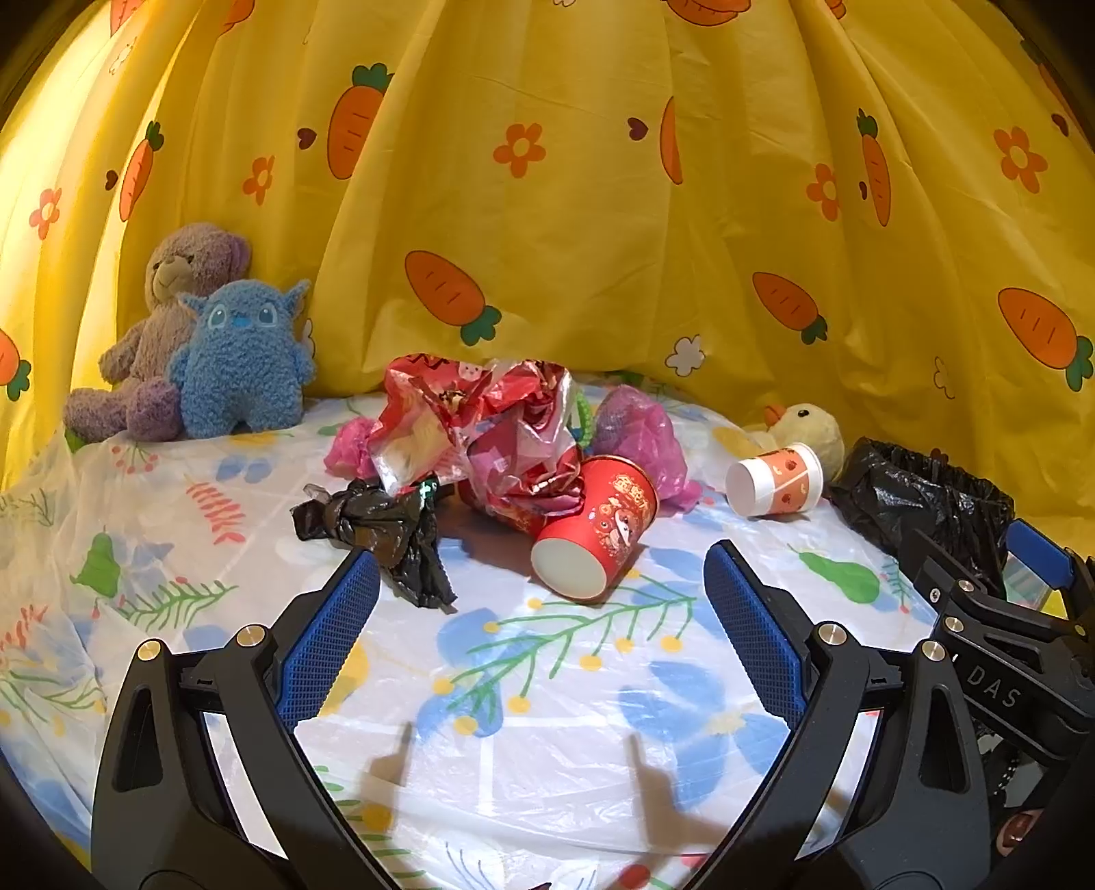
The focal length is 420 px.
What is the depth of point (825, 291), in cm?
51.5
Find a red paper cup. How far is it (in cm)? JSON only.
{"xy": [580, 554], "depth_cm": 23.3}
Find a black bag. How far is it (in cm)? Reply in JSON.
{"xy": [891, 489], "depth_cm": 29.0}
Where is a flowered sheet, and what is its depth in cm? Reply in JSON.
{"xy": [530, 736], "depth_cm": 15.8}
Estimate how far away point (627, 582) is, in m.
0.269
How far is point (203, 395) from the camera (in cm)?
36.4
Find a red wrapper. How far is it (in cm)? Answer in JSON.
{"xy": [488, 428], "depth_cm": 24.0}
